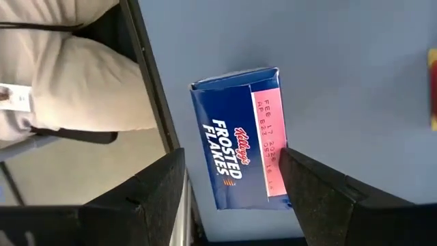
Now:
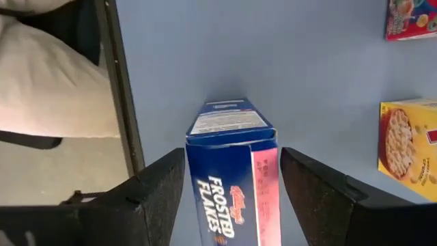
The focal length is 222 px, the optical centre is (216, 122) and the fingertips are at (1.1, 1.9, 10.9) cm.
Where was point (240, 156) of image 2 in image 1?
[241, 97]
